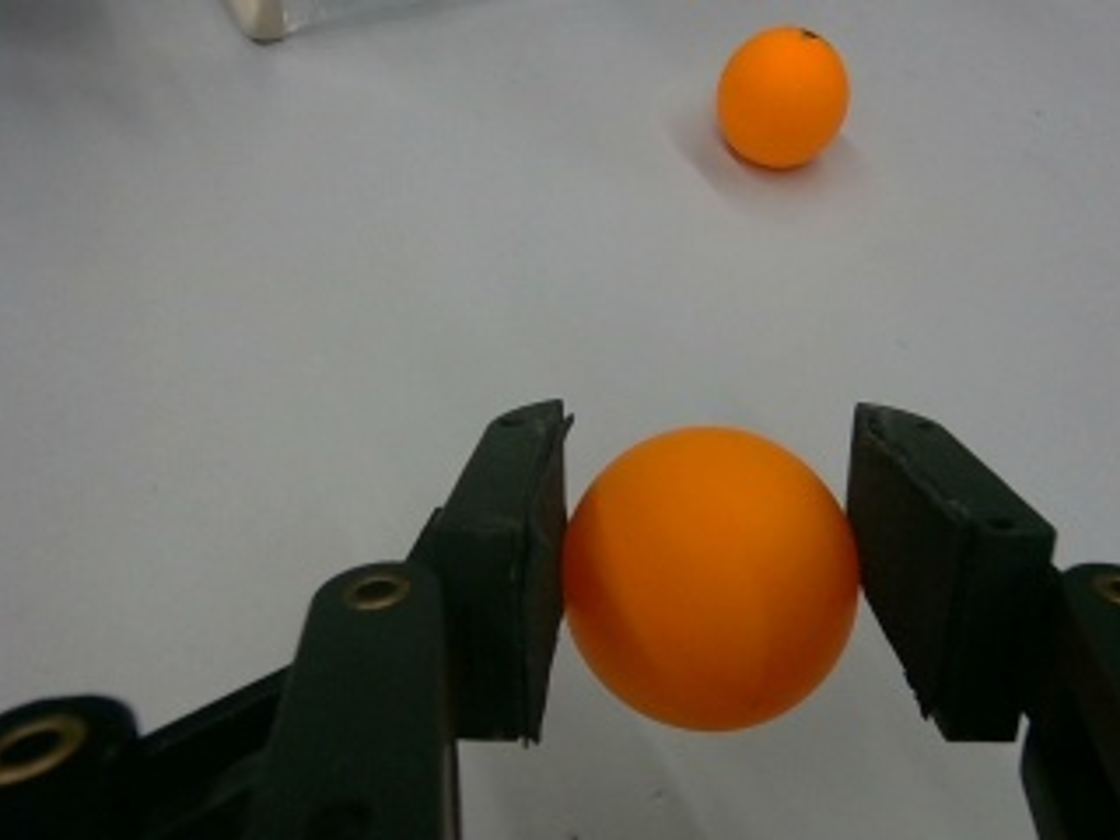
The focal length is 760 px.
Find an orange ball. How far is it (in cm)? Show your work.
Position in the image: (712, 561)
Edges: (565, 579), (855, 579)
Span in pixels = 855 − 565 = 290 px
Physical span ≈ 3.3 cm
Distance = focal length × physical span / span in pixels = 760 × 3.3 / 290 = 8.6 cm
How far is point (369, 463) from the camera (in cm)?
17.3
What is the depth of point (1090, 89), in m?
0.291
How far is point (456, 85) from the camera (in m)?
0.244
